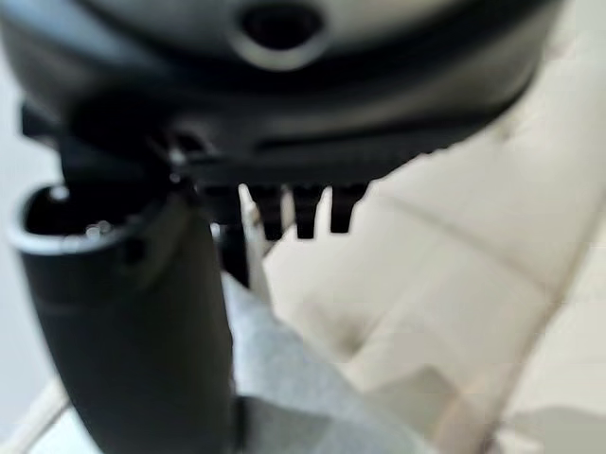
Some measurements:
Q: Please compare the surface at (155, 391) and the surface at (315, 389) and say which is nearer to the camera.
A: The surface at (155, 391).
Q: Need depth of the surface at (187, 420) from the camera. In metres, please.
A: Its depth is about 0.068 m.
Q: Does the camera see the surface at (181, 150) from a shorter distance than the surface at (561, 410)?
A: Yep
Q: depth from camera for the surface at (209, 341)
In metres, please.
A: The surface at (209, 341) sits about 0.066 m away.
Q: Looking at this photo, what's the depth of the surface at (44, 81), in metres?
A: It's roughly 0.043 m from the lens.
